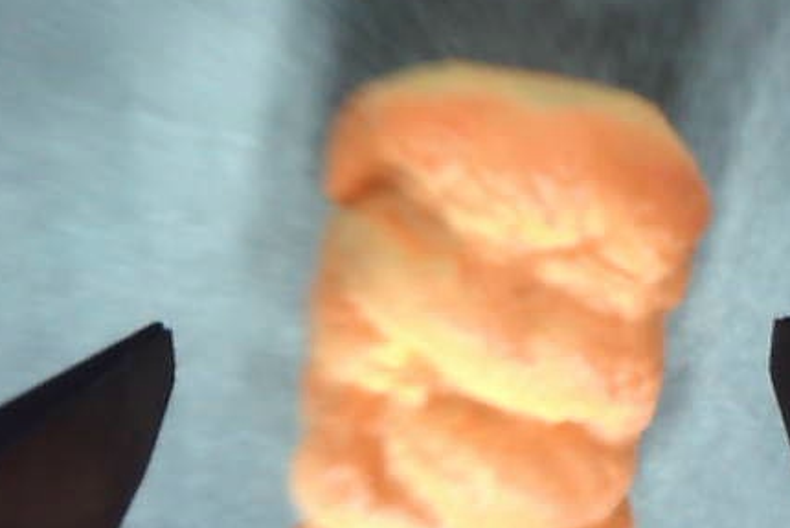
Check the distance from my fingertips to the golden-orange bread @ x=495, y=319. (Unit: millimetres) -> The fingertips are 6 millimetres from the golden-orange bread @ x=495, y=319.
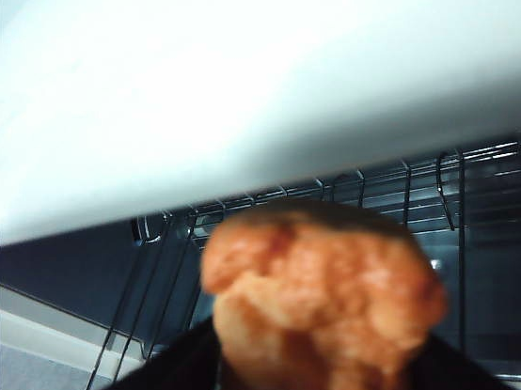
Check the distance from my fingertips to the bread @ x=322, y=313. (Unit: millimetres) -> The fingertips are 42 millimetres from the bread @ x=322, y=313.
